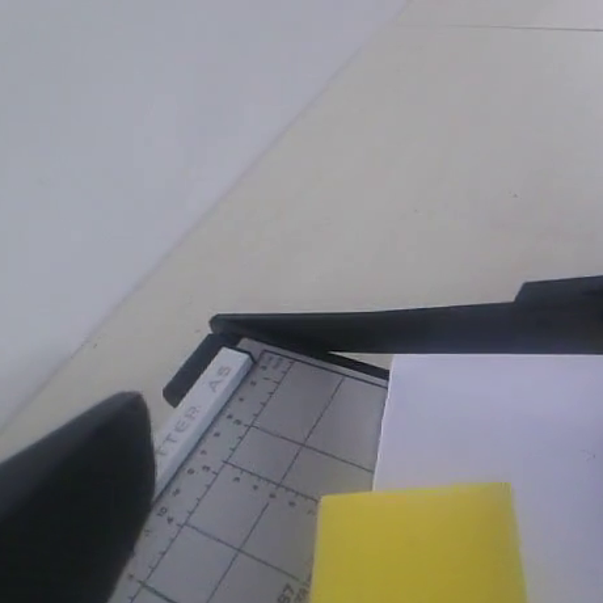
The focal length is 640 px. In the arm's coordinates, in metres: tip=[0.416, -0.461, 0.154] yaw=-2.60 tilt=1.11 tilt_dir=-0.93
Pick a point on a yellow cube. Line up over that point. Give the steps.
Yellow cube: at (418, 557)
Going straight down, the gripper lands at: (451, 601)
Gap right in the image ≈ -0.009 m
Gap up in the image ≈ 0.012 m
Image right, in the arm's axes = (cos(yaw), sin(yaw)) = (cos(-2.60), sin(-2.60)) = (-0.857, -0.516)
Image up, in the arm's axes = (-sin(yaw), cos(yaw)) = (0.516, -0.857)
Move = gap right × image right + gap up × image up = -0.009 × (-0.857, -0.516) + 0.012 × (0.516, -0.857) = (0.014, -0.006) m
Goal = tip + move = (0.416, -0.461) + (0.014, -0.006) = (0.430, -0.467) m
Distance to move = √(0.014² + (-0.006)²) = 0.015 m
Lined up before the move (within 0.02 m)? 0.015 < 0.02, so yes
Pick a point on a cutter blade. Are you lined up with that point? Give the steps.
Cutter blade: at (438, 329)
Going straight down, the gripper lands at: (451, 601)
Gap right in the image ≈ 0.002 m
Gap up in the image ≈ 0.108 m
Image right, in the arm's axes = (cos(yaw), sin(yaw)) = (cos(-2.60), sin(-2.60)) = (-0.857, -0.516)
Image up, in the arm's axes = (-sin(yaw), cos(yaw)) = (0.516, -0.857)
Move = gap right × image right + gap up × image up = 0.002 × (-0.857, -0.516) + 0.108 × (0.516, -0.857) = (0.054, -0.094) m
Goal = tip + move = (0.416, -0.461) + (0.054, -0.094) = (0.470, -0.555) m
Distance to move = √(0.054² + (-0.094)²) = 0.108 m
Lined up (within 0.02 m)? 0.108 ≥ 0.02, so no
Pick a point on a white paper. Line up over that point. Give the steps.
White paper: at (504, 434)
Going straight down, the gripper lands at: (451, 601)
Gap right in the image ≈ 0.021 m
Gap up in the image ≈ 0.082 m
Image right, in the arm's axes = (cos(yaw), sin(yaw)) = (cos(-2.60), sin(-2.60)) = (-0.857, -0.516)
Image up, in the arm's axes = (-sin(yaw), cos(yaw)) = (0.516, -0.857)
Move = gap right × image right + gap up × image up = 0.021 × (-0.857, -0.516) + 0.082 × (0.516, -0.857) = (0.024, -0.081) m
Goal = tip + move = (0.416, -0.461) + (0.024, -0.081) = (0.440, -0.542) m
Distance to move = √(0.024² + (-0.081)²) = 0.084 m
Lined up before the move (within 0.02 m)? 0.084 ≥ 0.02, so no
